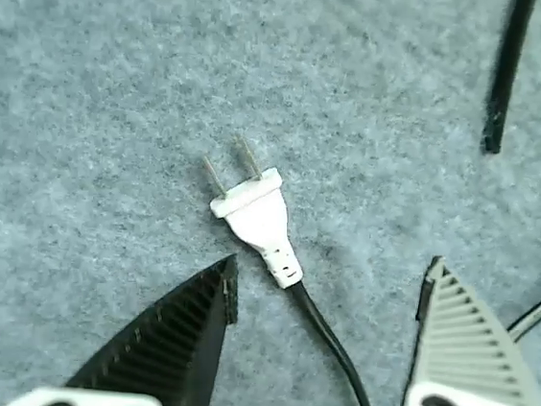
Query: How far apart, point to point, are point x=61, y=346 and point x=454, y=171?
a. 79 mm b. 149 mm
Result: b
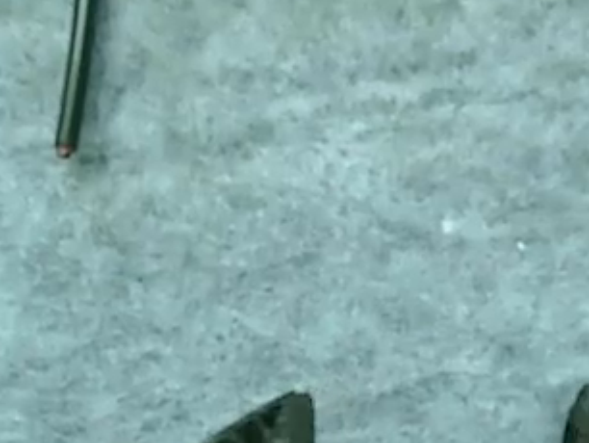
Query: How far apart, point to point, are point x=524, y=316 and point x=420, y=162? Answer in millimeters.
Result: 28 mm.
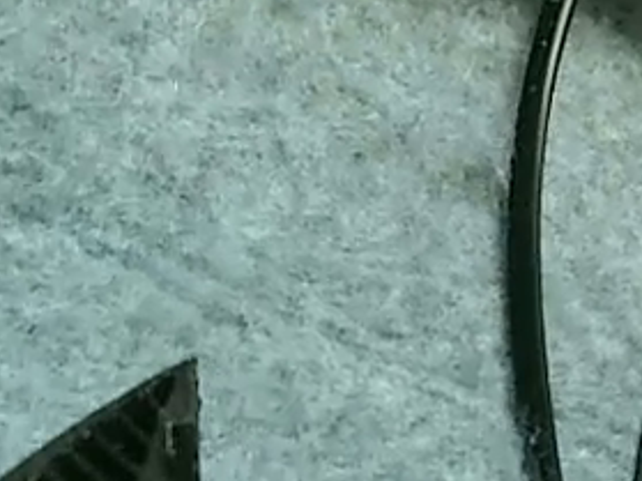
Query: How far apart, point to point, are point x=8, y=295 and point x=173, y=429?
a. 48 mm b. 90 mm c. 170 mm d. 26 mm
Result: a
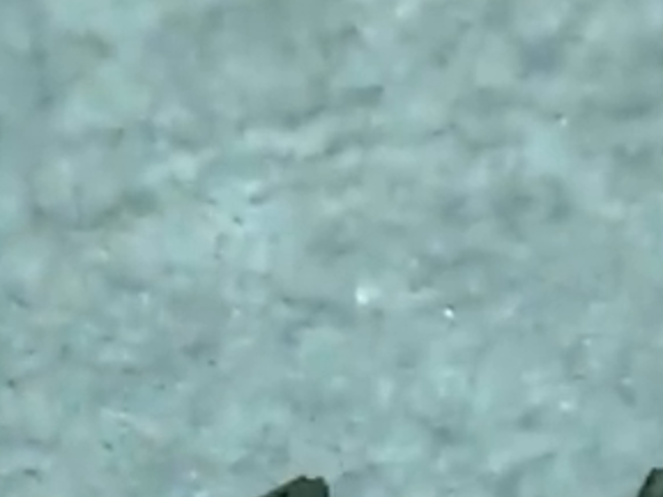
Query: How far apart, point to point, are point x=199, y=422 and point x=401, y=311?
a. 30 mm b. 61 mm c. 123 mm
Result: a
